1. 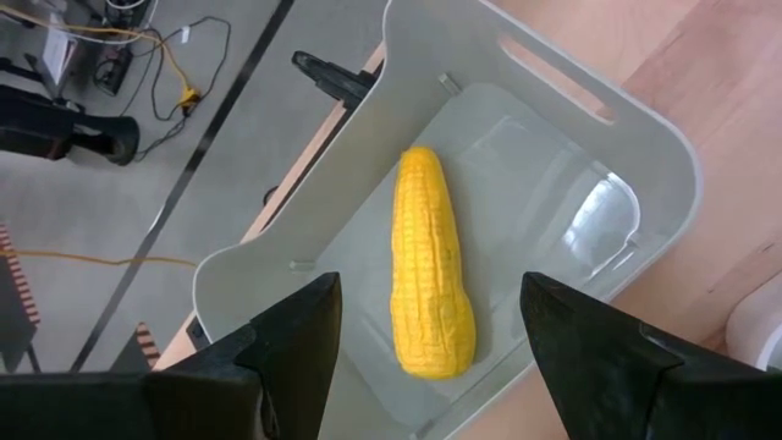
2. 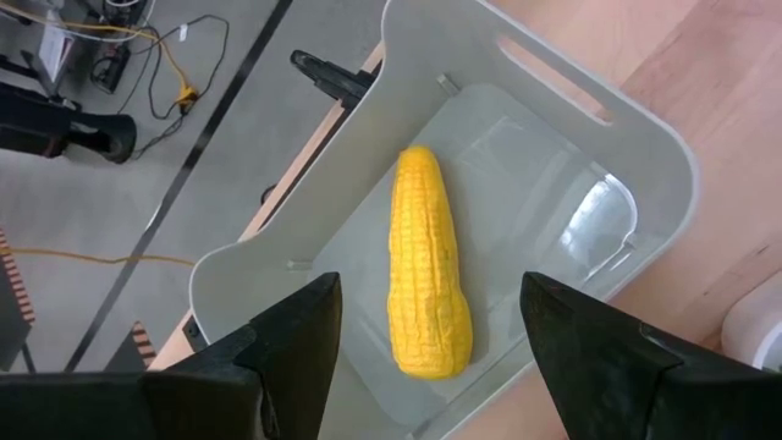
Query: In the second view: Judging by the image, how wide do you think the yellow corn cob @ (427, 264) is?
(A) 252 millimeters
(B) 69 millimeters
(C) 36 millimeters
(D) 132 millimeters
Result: C
